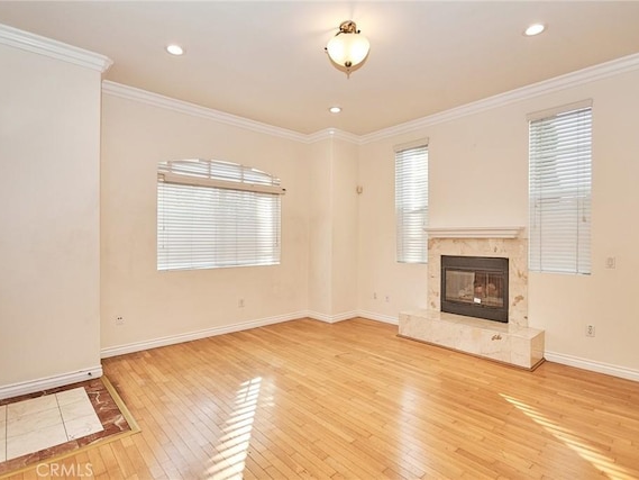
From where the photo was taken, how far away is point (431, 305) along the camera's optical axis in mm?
4887

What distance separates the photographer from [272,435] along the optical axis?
7.88ft

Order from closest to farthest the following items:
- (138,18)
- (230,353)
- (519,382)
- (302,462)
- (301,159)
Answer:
(302,462)
(138,18)
(519,382)
(230,353)
(301,159)

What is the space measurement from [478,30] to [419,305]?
3480mm

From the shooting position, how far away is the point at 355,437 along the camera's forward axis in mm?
2356

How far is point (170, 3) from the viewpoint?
2.57 metres

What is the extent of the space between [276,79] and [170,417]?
10.9 ft

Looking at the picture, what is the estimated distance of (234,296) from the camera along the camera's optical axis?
502 centimetres

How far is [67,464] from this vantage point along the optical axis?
211cm

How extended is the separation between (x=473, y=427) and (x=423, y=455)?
55 centimetres

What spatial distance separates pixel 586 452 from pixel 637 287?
1.89 meters

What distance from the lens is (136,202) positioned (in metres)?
4.14

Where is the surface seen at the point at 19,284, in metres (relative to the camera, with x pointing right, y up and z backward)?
(-2.53, -0.38, -3.01)

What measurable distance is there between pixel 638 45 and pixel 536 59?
0.79 metres

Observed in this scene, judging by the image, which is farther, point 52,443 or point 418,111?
point 418,111

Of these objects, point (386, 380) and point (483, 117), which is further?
point (483, 117)

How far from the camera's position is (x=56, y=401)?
2.89 meters

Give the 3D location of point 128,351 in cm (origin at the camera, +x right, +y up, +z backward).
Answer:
(-219, -128, -407)

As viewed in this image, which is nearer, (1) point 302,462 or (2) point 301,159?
(1) point 302,462

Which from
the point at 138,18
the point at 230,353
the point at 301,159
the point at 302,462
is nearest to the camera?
the point at 302,462

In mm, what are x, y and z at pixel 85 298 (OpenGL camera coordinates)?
(-2179, -544, -3310)

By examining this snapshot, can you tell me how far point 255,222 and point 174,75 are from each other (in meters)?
2.21

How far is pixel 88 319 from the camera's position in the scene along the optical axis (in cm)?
332
